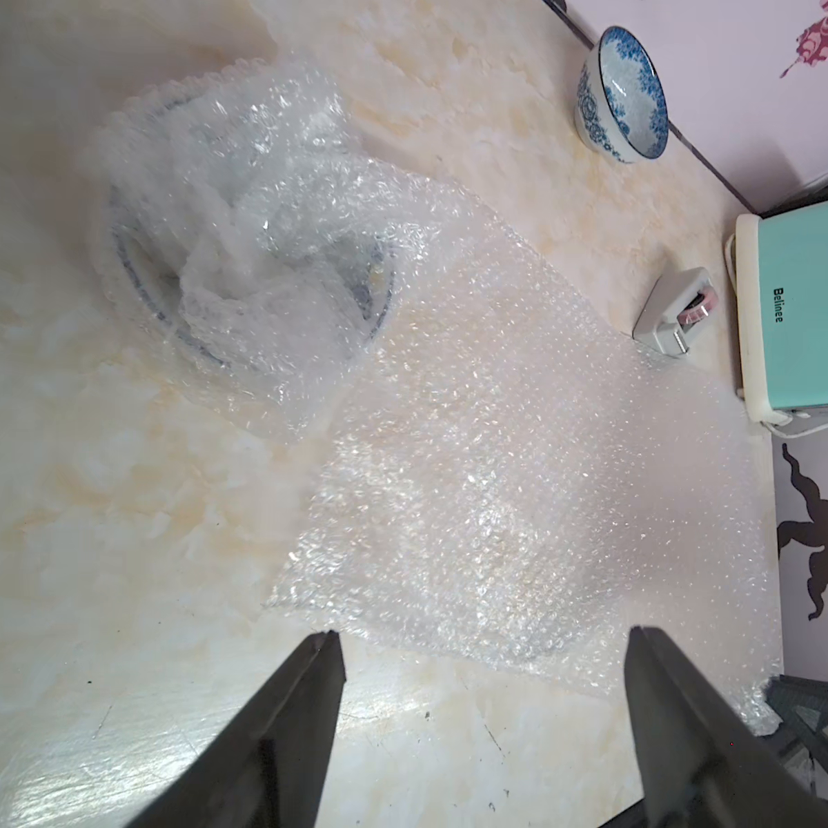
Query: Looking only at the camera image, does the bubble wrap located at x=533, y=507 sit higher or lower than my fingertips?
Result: The bubble wrap located at x=533, y=507 is higher in the camera image.
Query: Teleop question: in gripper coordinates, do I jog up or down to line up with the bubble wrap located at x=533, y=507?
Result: Move the gripper down.
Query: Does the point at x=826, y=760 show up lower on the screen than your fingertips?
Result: Yes.
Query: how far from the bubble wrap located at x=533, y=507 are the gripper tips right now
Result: It's 27.7 centimeters.
